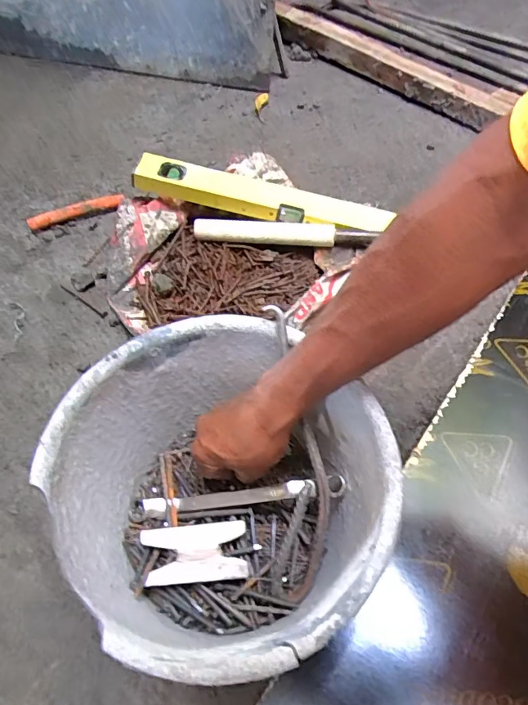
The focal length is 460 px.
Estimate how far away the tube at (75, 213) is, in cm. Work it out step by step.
Edge pixels: (27, 225), (124, 198)
Actual size across the line of sight ≈ 17.2 cm
Apparent size = √((124 - 27)² + (225 - 198)²) = 101 px
Depth = focal length × actual size / apparent size = 460 × 17.2 / 101 = 78.3 cm
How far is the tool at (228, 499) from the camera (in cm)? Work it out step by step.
Edge pixels: (141, 510), (315, 488)
Actual size across the line of sight ≈ 17.9 cm
Apparent size = √((315 - 141)² + (510 - 488)²) = 175 px
Depth = focal length × actual size / apparent size = 460 × 17.9 / 175 = 47.1 cm
